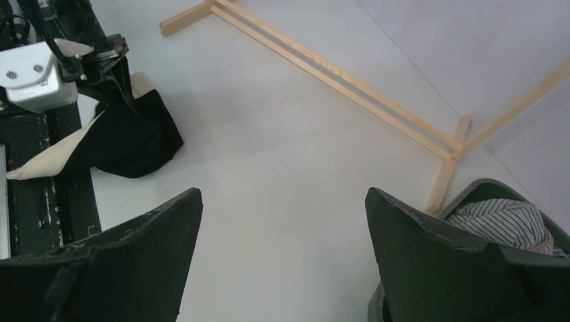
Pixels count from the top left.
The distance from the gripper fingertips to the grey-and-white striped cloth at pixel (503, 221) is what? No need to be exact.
Around 37 cm
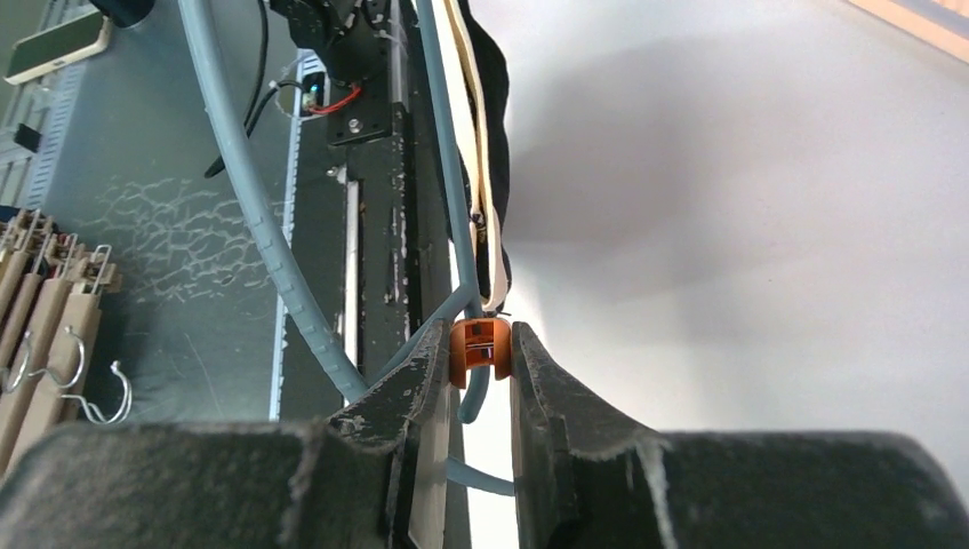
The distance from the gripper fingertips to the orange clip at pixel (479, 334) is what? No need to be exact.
Around 2 cm
